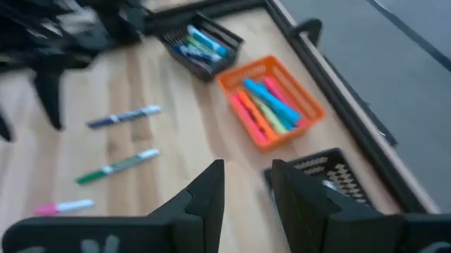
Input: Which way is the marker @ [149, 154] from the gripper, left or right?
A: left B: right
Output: A
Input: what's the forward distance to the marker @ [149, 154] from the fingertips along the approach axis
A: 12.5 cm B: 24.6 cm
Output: B
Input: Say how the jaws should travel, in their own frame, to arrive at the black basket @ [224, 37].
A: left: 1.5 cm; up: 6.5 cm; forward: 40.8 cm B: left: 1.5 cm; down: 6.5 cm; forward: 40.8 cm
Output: A
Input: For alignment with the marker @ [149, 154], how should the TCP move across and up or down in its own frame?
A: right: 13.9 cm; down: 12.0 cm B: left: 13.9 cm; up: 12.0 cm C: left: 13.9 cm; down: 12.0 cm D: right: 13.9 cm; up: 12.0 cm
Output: C
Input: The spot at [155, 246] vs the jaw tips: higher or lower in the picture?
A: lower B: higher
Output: A
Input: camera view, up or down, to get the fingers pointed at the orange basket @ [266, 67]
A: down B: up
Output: B
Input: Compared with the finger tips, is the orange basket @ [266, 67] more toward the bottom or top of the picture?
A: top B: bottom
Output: A
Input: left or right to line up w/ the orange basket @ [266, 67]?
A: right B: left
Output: A
